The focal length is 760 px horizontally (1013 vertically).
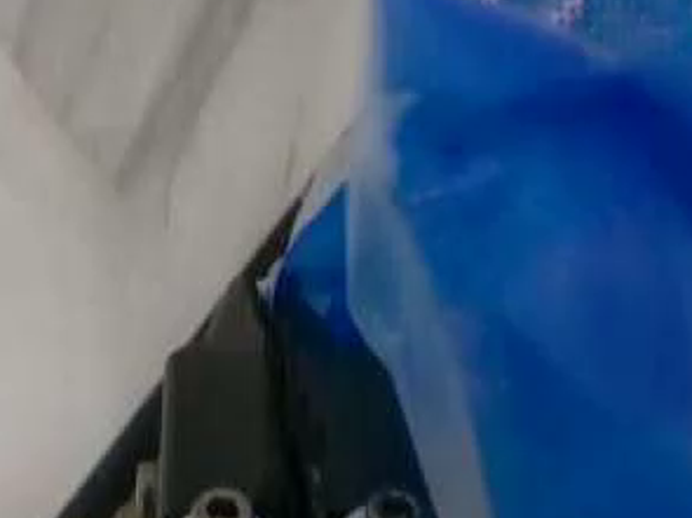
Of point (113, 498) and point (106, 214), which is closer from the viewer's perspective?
point (106, 214)

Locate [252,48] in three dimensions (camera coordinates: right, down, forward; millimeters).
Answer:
(-52, -86, 419)

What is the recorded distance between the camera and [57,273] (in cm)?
36.5

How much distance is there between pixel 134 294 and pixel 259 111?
4.32 inches

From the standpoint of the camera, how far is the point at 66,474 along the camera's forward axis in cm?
46.0

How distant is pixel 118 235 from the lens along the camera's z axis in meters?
0.394

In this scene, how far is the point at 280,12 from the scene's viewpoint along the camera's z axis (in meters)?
0.428

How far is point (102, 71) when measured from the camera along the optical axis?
292 mm

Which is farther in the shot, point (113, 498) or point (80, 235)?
point (113, 498)

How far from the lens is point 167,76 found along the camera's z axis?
13.32 inches

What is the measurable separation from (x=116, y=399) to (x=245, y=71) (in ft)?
0.580

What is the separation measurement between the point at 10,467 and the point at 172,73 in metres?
0.201

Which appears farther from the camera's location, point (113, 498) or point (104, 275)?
point (113, 498)

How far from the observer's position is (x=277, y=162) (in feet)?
1.660

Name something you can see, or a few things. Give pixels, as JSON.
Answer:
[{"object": "blue handle", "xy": [646, 296]}]

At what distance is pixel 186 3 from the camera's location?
1.100ft

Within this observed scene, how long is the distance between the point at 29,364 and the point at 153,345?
108mm

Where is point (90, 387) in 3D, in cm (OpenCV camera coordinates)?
(-15.3, 5.8, 43.7)
